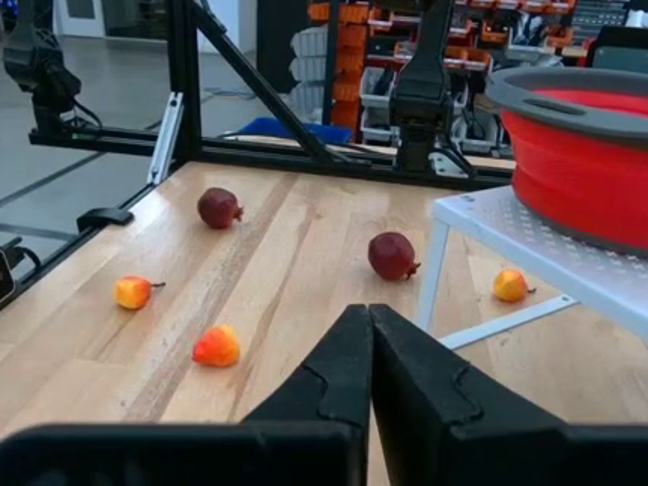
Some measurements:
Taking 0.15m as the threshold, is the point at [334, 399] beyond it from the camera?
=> No.
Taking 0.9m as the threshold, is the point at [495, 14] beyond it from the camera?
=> Yes.
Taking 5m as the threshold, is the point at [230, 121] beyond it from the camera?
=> No.
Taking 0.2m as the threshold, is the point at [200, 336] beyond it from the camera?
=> Yes.
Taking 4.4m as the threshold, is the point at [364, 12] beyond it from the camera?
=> No.
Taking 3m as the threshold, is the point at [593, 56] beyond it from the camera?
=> No.
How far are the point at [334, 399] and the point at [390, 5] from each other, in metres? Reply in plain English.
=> The distance of the point at [334, 399] from the point at [390, 5] is about 0.5m.
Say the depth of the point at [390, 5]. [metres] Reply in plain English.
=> The estimated depth of the point at [390, 5] from the camera is 0.5m.
